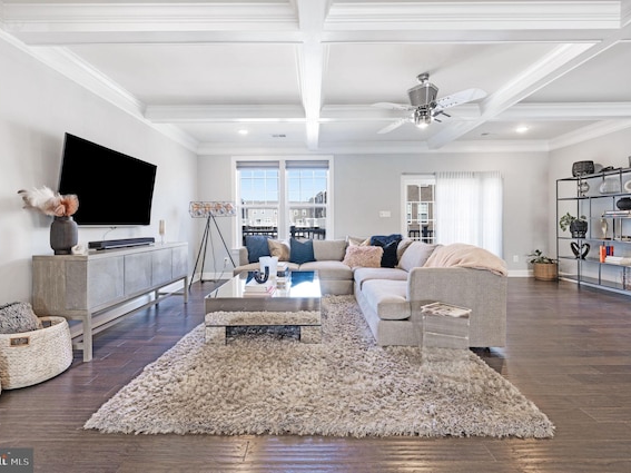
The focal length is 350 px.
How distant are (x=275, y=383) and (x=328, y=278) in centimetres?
270

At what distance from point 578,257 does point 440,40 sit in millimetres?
4869

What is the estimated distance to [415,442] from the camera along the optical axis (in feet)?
5.53

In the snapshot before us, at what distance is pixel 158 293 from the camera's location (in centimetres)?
461

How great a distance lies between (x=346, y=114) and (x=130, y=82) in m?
2.58

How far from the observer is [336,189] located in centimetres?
677

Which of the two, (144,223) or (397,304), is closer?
(397,304)

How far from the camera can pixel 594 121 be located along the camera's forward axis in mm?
5462

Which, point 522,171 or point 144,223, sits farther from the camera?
point 522,171

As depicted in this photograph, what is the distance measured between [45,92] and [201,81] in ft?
4.70

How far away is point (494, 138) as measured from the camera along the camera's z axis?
6481 mm

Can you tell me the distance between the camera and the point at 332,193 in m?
6.77

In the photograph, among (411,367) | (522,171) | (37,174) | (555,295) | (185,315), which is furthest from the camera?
(522,171)

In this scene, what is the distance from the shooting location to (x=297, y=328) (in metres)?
3.29

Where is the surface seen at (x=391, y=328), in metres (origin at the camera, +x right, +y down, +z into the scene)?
(0.61, 0.75, 2.84)

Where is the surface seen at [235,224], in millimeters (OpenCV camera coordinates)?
(-1559, -239, 6796)

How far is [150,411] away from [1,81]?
101 inches

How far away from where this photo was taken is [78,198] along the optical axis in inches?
123

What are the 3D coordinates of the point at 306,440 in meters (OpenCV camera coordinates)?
(-0.04, 0.99, 1.70)

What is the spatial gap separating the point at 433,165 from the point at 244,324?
17.1 feet

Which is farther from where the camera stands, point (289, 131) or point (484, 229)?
point (484, 229)

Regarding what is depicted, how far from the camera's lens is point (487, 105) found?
451cm

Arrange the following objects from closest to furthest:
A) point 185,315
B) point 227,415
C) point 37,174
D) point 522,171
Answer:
1. point 227,415
2. point 37,174
3. point 185,315
4. point 522,171
